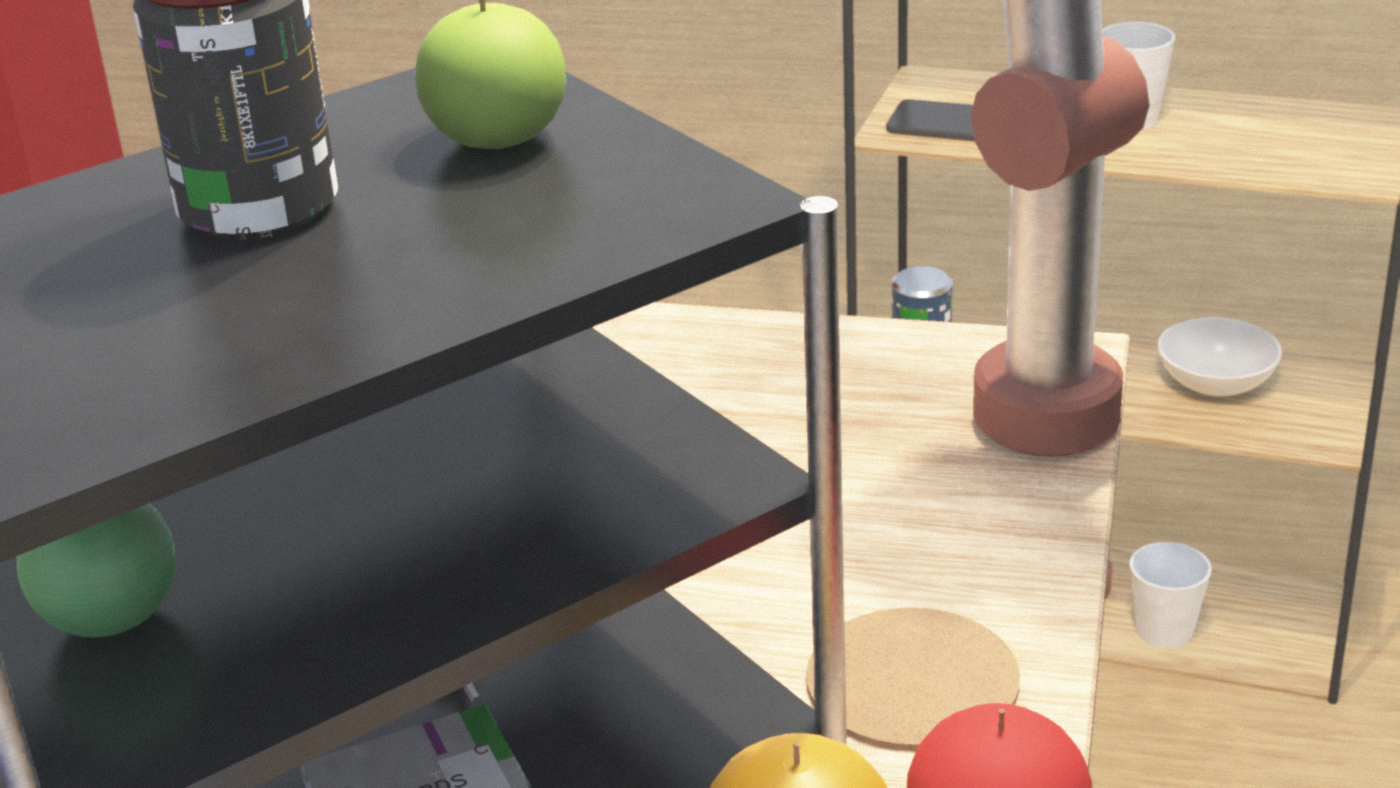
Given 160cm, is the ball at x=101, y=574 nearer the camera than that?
Yep.
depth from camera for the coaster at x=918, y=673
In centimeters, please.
96.9cm.
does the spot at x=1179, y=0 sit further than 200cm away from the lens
Yep.
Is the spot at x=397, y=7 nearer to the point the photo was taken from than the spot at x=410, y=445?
Nope.
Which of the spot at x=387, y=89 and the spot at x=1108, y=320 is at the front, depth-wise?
The spot at x=387, y=89.
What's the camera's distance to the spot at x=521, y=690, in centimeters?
95.8cm.
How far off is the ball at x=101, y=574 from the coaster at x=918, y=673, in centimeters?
39.4cm.
